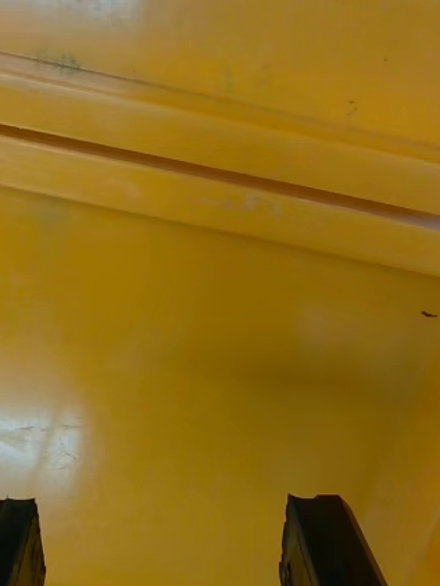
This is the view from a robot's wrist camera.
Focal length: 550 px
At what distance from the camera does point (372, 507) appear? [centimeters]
30 centimeters.
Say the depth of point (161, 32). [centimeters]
20 centimeters.
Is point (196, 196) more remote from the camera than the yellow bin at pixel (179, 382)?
No.
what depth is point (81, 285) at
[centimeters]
24 centimeters.
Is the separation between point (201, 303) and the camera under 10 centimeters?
No.
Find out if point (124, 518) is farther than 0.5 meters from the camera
No.
